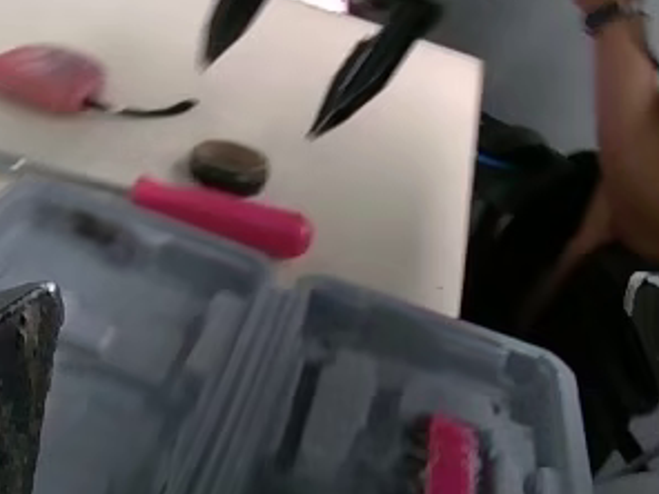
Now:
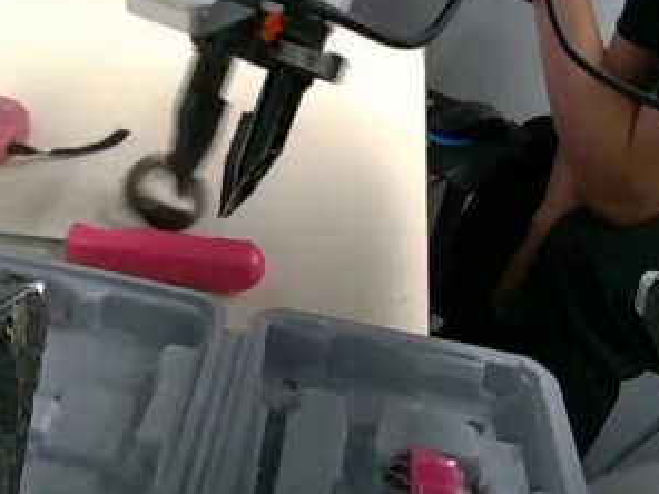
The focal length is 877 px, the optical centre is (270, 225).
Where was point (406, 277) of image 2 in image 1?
[443, 268]
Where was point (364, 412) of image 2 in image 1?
[391, 378]
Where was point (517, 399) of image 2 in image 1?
[534, 387]
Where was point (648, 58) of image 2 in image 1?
out of view
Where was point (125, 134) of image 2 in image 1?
[193, 104]
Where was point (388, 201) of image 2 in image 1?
[435, 195]
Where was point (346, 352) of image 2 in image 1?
[380, 323]
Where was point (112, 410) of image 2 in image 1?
[163, 341]
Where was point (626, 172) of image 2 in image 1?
out of view
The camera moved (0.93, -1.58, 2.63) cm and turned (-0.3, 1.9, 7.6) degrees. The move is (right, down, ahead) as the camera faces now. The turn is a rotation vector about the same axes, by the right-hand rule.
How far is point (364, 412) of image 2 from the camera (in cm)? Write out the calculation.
Match in image 1: (391, 378)
Lens distortion: small
With the camera's turn undone = (391, 378) rotated by (0.3, -1.9, -7.6) degrees = (380, 357)
Shift in y = 357 - 412 = -55 px
Pixels from centre = 357 - 225 = 132 px
Depth = (focal length * move down - pixels from centre * move ahead) / shift = (877 * (-1.58) - 132 * 2.63) / (-55) = (-1385.66 - 347.16) / (-55) = -1732.82 / (-55) = 31.5 cm
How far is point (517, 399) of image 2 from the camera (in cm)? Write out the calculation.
Match in image 1: (534, 387)
Lens distortion: small
With the camera's turn undone = (534, 387) rotated by (0.3, -1.9, -7.6) degrees = (521, 347)
Shift in y = 347 - 399 = -52 px
Pixels from centre = 347 - 225 = 122 px
Depth = (focal length * move down - pixels from centre * move ahead) / shift = (877 * (-1.58) - 122 * 2.63) / (-52) = (-1385.66 - 320.86) / (-52) = -1706.52 / (-52) = 32.8 cm
